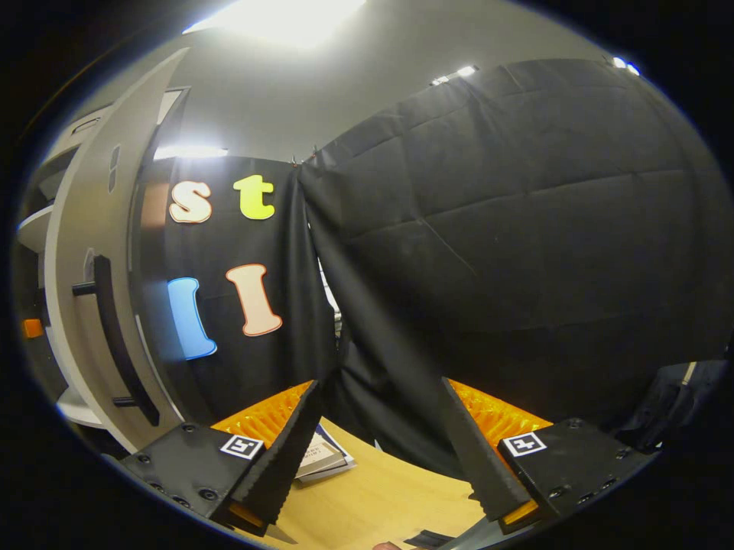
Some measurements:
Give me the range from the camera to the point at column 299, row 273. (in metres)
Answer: I'd estimate 1.020 metres.
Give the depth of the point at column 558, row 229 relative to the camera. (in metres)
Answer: Around 0.436 metres.
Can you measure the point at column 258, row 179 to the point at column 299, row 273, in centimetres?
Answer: About 57.0 centimetres apart.
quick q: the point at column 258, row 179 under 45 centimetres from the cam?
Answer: No.
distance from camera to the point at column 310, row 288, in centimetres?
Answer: It's roughly 102.0 centimetres from the lens.
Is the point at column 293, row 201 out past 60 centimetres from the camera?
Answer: Yes.
